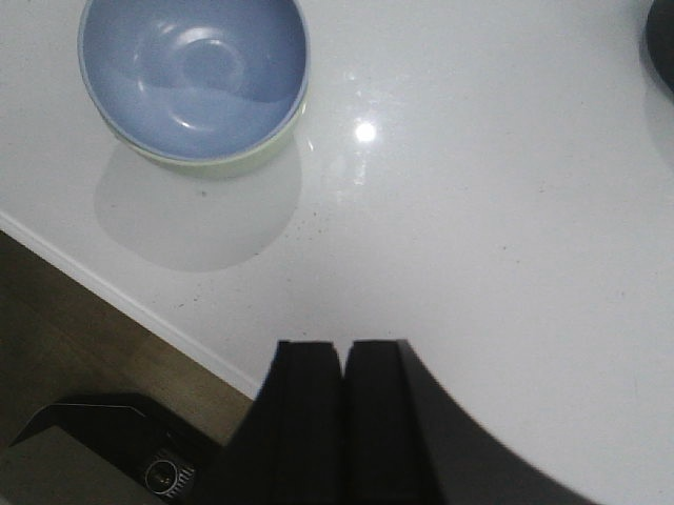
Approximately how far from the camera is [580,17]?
0.429m

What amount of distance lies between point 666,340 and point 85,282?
0.374 metres

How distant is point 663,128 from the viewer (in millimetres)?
392

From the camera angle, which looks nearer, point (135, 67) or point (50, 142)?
point (135, 67)

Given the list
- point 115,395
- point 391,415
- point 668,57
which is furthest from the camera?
point 115,395

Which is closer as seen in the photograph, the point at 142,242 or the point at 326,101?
the point at 142,242

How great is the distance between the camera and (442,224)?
359 millimetres

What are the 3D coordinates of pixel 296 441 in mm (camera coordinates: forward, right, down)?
(82, -6, 32)

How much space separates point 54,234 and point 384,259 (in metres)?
0.220

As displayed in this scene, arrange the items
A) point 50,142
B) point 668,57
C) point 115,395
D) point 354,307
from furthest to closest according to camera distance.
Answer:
point 115,395
point 668,57
point 50,142
point 354,307

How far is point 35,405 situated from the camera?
103.1cm

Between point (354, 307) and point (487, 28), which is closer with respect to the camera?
point (354, 307)

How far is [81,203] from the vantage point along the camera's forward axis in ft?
1.163

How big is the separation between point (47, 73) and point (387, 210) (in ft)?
0.896

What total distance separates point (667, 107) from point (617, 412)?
0.776 feet

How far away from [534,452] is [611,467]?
0.045m

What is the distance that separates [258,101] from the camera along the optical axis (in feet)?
1.197

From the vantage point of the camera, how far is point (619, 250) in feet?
1.168

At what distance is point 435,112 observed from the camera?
39.1 cm

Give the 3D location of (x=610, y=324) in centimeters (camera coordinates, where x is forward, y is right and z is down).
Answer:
(33.8, 17.9, 5.4)

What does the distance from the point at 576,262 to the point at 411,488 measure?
1.039 ft

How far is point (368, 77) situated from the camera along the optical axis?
401mm

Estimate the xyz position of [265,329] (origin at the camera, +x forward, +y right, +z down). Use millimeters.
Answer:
(328, -43, 57)
